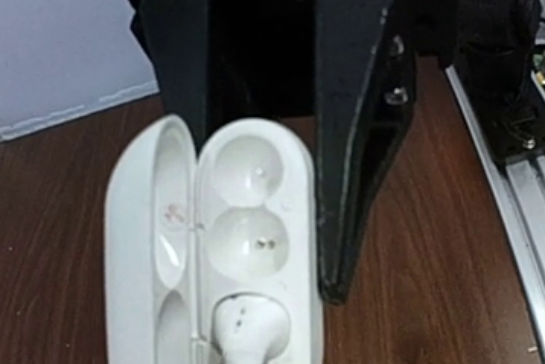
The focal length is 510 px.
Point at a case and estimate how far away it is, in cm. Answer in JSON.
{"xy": [212, 227], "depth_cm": 9.8}
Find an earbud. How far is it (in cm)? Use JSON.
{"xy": [250, 332], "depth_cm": 8.9}
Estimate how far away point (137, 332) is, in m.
0.084
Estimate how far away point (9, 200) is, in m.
0.630
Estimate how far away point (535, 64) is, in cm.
49.1
